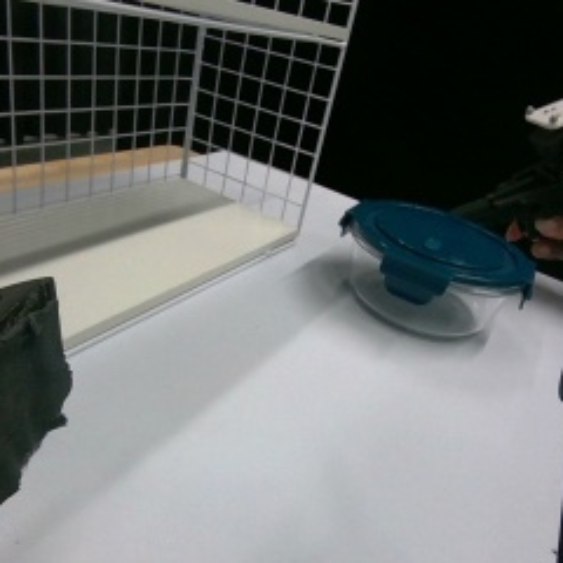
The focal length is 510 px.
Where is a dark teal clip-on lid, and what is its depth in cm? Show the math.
Position in the image: (439, 252)
Endpoints: (360, 243), (532, 277)
Span in the image = sqrt((532 - 360)^2 + (277 - 243)^2) = 175 px
Physical span: about 13.9 cm
Depth = focal length * physical span / span in the image = 510 * 13.9 / 175 = 40.5 cm
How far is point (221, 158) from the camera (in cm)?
70.3
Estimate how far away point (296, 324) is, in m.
0.383
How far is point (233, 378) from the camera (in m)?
0.314
